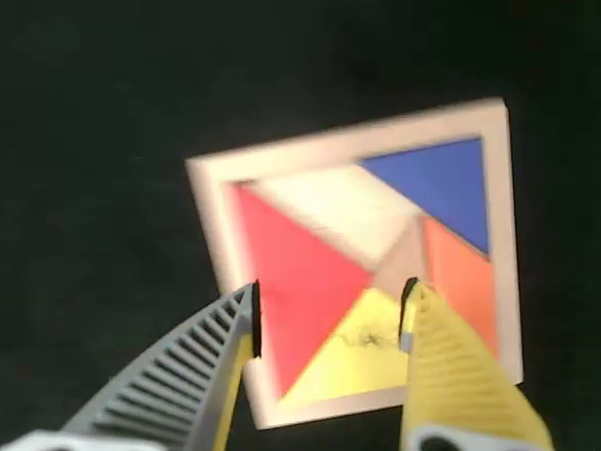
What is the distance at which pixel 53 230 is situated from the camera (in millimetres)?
184

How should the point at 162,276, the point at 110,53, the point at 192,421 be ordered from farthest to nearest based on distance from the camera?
the point at 162,276 → the point at 110,53 → the point at 192,421

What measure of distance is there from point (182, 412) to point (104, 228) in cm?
12.0

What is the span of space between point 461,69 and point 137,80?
0.12 metres

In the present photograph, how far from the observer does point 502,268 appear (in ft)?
0.64

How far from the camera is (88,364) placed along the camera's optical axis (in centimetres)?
19.8

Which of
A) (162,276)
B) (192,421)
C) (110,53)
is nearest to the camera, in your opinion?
(192,421)

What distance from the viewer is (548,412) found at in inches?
8.52

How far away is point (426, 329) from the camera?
0.11 meters

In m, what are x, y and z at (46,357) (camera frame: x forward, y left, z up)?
(0.197, 0.108, -0.056)

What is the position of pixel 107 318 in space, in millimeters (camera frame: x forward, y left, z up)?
(194, 81, -39)

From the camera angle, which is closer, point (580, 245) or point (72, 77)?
point (72, 77)

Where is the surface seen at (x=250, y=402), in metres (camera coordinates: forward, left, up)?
(0.206, 0.022, -0.078)

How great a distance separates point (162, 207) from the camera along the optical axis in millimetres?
184

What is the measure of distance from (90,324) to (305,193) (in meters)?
0.10

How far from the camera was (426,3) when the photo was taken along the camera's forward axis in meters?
0.17

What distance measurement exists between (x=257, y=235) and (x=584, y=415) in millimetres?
171

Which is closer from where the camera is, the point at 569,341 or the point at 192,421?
the point at 192,421

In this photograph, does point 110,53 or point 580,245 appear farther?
point 580,245

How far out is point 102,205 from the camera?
0.598 feet

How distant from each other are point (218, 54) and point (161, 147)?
0.04 m

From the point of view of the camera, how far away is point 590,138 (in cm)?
18.5

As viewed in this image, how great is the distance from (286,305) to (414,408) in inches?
4.30
